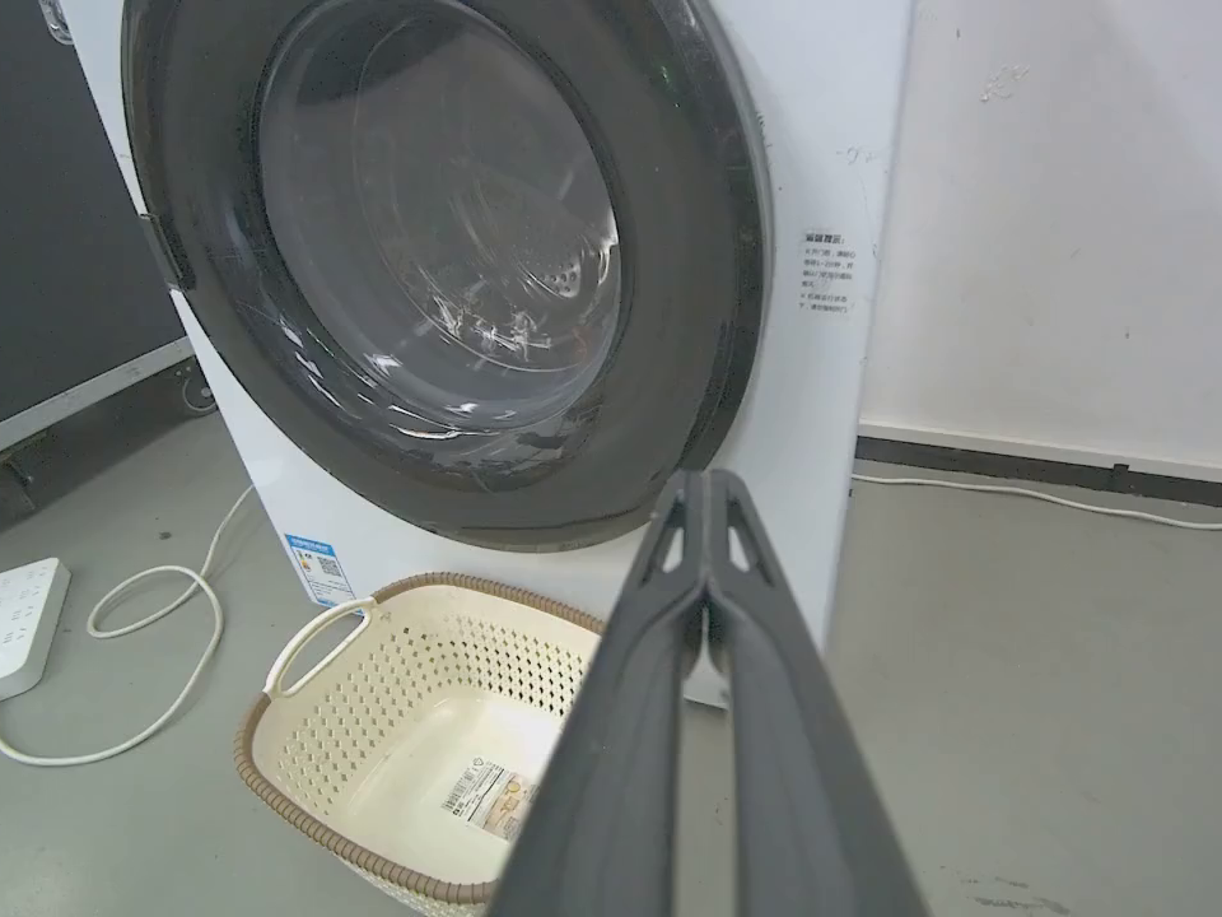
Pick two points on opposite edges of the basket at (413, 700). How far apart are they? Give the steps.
True size ~ 25.8 cm
Opposite edges: (344, 861), (466, 578)
Size in the image = sqrt((466 - 344)**2 + (861 - 578)**2) = 308 px
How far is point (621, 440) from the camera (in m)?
0.435
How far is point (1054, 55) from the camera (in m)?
0.700
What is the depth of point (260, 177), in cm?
46.2
